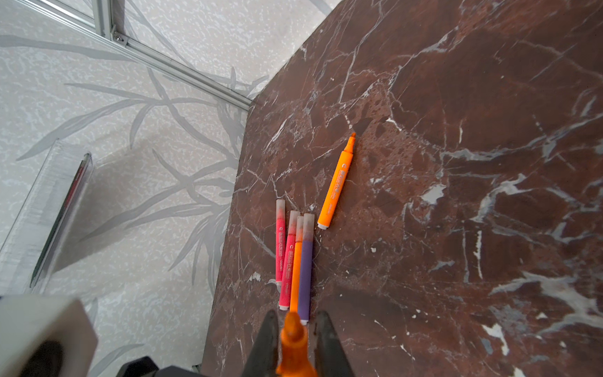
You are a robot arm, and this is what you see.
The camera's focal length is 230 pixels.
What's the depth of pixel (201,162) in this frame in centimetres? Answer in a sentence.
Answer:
It's 68.9 centimetres away.
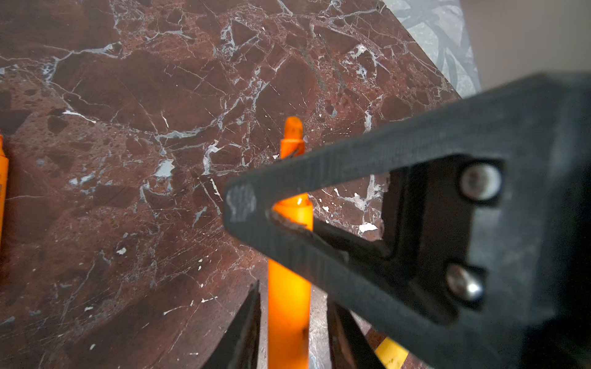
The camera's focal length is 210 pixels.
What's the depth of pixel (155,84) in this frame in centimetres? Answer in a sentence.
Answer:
It's 23.6 centimetres away.
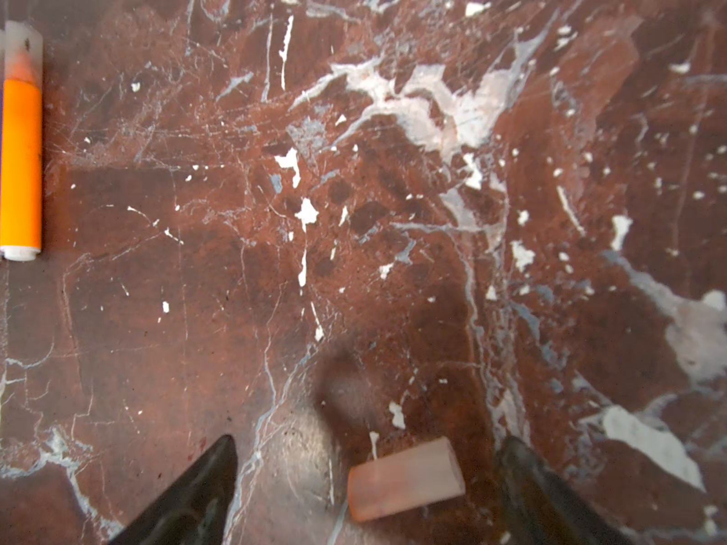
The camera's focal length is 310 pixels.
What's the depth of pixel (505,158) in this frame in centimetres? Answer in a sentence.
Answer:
It's 10.6 centimetres away.
